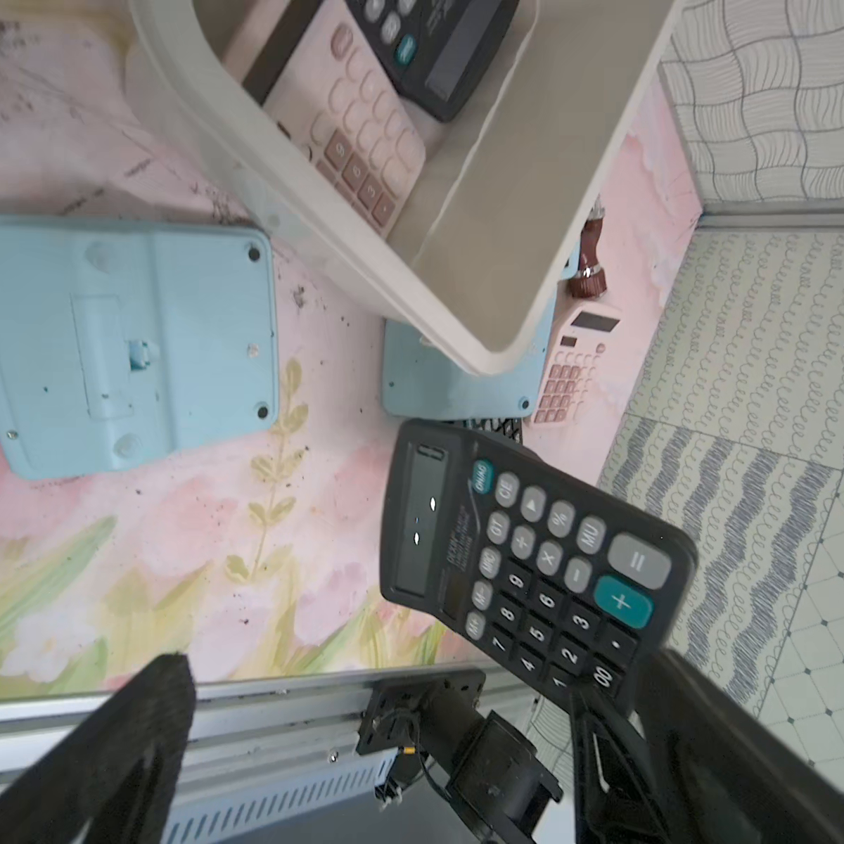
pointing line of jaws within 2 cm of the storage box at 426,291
Nope
